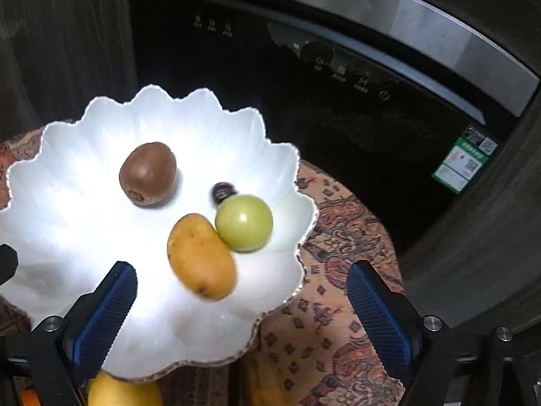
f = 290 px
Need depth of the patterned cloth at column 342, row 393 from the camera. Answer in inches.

roughly 7.2 inches

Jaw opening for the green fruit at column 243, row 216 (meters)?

roughly 0.047 meters

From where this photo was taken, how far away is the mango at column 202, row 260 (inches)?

roughly 8.4 inches

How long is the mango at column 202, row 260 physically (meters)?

roughly 0.072 meters

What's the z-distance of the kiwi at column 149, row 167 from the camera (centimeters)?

roughly 24.9 centimeters

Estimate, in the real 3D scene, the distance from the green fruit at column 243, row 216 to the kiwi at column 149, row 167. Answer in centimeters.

roughly 9.4 centimeters

